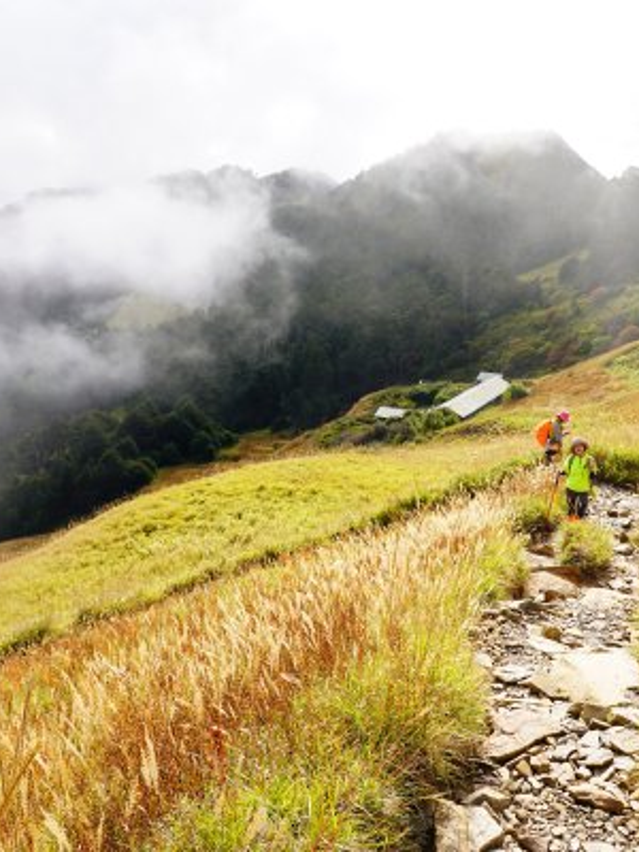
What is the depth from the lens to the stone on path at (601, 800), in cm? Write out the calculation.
Opposite edges: (566, 790), (628, 805)
Real size across the line of sight ≈ 35.3 cm
Size in pixels = √((628 − 566)² + (805 − 790)²) = 64 px
Focal length ≈ 640 px
Depth = focal length × real size ÷ size in pixels = 640 × 35.3 ÷ 64 = 353.0 cm
